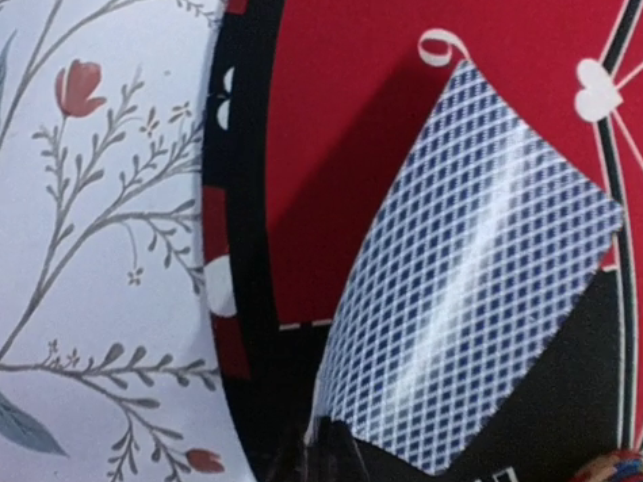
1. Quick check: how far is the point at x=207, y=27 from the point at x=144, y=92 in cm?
2.2cm
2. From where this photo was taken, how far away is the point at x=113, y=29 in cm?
9.9cm
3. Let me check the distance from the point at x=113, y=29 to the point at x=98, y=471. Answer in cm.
12.2cm
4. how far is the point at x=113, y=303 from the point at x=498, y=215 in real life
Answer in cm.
9.1cm
